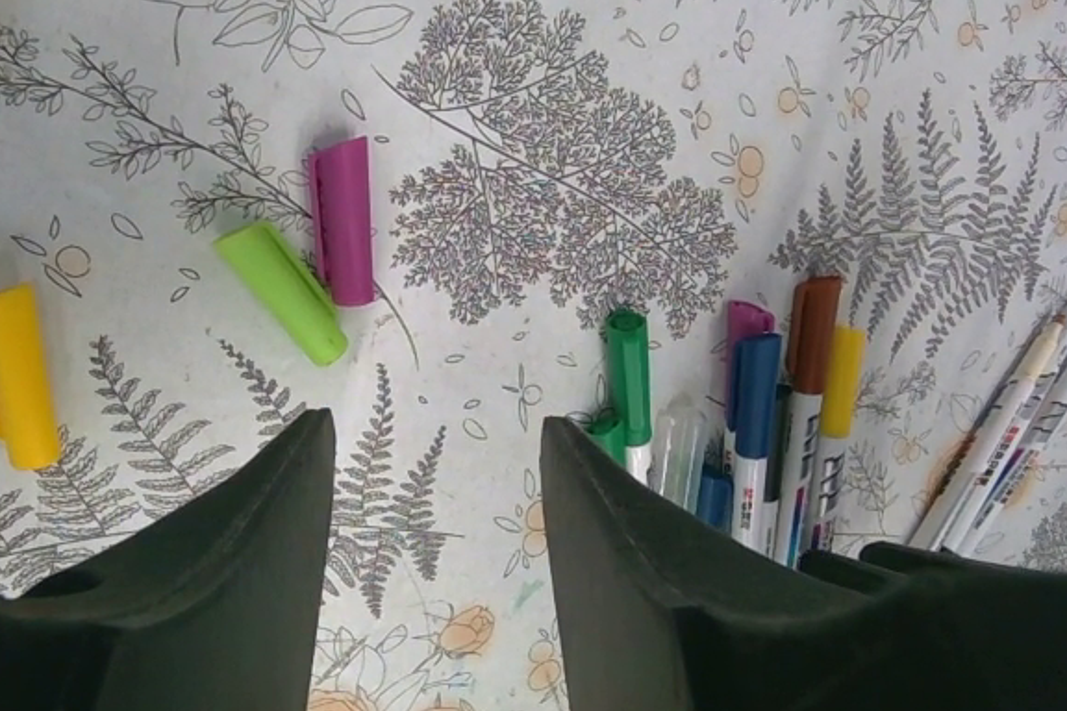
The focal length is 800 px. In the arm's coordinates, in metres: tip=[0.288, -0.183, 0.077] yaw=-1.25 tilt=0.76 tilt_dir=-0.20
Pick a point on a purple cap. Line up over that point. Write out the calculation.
Purple cap: at (338, 165)
Going straight down, the gripper lands at: (343, 355)
Offset right in the image ≈ 0.000 m
Offset up in the image ≈ 0.047 m
Image right, in the arm's axes = (cos(yaw), sin(yaw)) = (cos(-1.25), sin(-1.25)) = (0.315, -0.949)
Image up, in the arm's axes = (-sin(yaw), cos(yaw)) = (0.949, 0.315)
Move = offset right * image right + offset up * image up = 0.000 * (0.315, -0.949) + 0.047 * (0.949, 0.315) = (0.045, 0.015) m
Target = tip + move = (0.288, -0.183) + (0.045, 0.015) = (0.333, -0.168) m
Length of the move = sqrt(0.045^2 + 0.015^2) = 0.047 m
Lined up to begin with (within 0.02 m)? 0.047 >= 0.02, so no
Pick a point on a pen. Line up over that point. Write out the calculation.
Pen: at (817, 293)
Going straight down, the gripper lands at: (343, 355)
Offset right in the image ≈ 0.169 m
Offset up in the image ≈ 0.003 m
Image right, in the arm's axes = (cos(yaw), sin(yaw)) = (cos(-1.25), sin(-1.25)) = (0.315, -0.949)
Image up, in the arm's axes = (-sin(yaw), cos(yaw)) = (0.949, 0.315)
Move = offset right * image right + offset up * image up = 0.169 * (0.315, -0.949) + 0.003 * (0.949, 0.315) = (0.056, -0.159) m
Target = tip + move = (0.288, -0.183) + (0.056, -0.159) = (0.344, -0.342) m
Length of the move = sqrt(0.056^2 + (-0.159)^2) = 0.169 m
Lined up to begin with (within 0.02 m)? 0.169 >= 0.02, so no
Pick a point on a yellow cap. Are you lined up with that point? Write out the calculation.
Yellow cap: at (0, 317)
Going straight down, the gripper lands at: (343, 355)
Offset right in the image ≈ -0.076 m
Offset up in the image ≈ 0.017 m
Image right, in the arm's axes = (cos(yaw), sin(yaw)) = (cos(-1.25), sin(-1.25)) = (0.315, -0.949)
Image up, in the arm's axes = (-sin(yaw), cos(yaw)) = (0.949, 0.315)
Move = offset right * image right + offset up * image up = -0.076 * (0.315, -0.949) + 0.017 * (0.949, 0.315) = (-0.008, 0.077) m
Target = tip + move = (0.288, -0.183) + (-0.008, 0.077) = (0.280, -0.106) m
Length of the move = sqrt((-0.008)^2 + 0.077^2) = 0.077 m
Lined up (within 0.02 m)? 0.077 >= 0.02, so no
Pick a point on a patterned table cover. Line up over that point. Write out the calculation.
Patterned table cover: at (702, 86)
Going straight down, the gripper lands at: (343, 355)
Offset right in the image ≈ 0.118 m
Offset up in the image ≈ 0.070 m
Image right, in the arm's axes = (cos(yaw), sin(yaw)) = (cos(-1.25), sin(-1.25)) = (0.315, -0.949)
Image up, in the arm's axes = (-sin(yaw), cos(yaw)) = (0.949, 0.315)
Move = offset right * image right + offset up * image up = 0.118 * (0.315, -0.949) + 0.070 * (0.949, 0.315) = (0.104, -0.090) m
Target = tip + move = (0.288, -0.183) + (0.104, -0.090) = (0.392, -0.273) m
Length of the move = sqrt(0.104^2 + (-0.090)^2) = 0.138 m
Lined up to begin with (within 0.02 m)? 0.138 >= 0.02, so no
